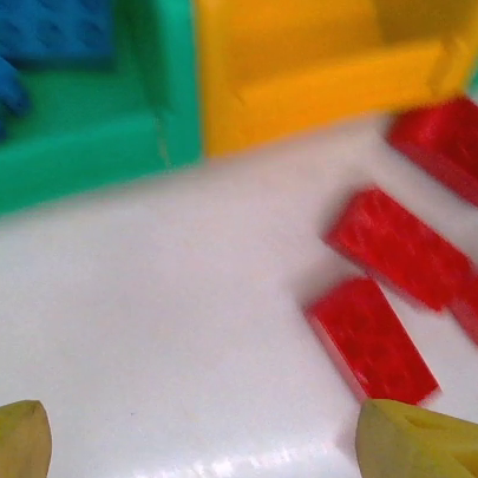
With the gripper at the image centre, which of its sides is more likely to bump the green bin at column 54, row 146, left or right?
left

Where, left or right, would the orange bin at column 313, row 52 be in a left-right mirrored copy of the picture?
left

